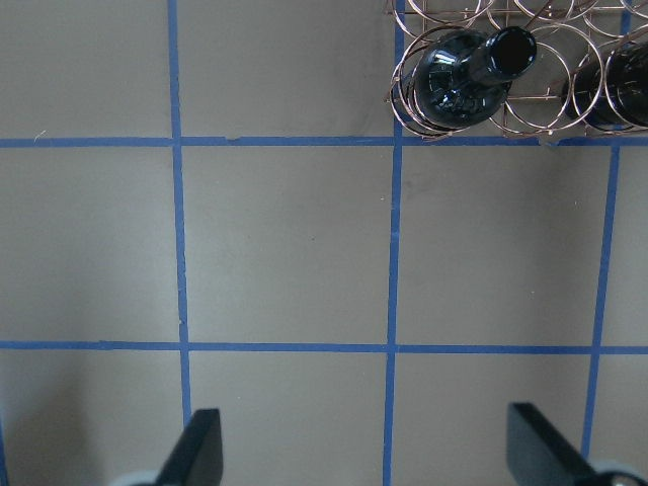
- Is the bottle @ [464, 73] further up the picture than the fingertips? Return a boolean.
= true
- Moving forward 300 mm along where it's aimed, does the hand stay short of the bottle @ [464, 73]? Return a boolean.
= false
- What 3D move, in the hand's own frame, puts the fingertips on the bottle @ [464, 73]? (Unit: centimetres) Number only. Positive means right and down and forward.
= (8, -16, 17)
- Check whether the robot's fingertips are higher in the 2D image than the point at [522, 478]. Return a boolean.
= true
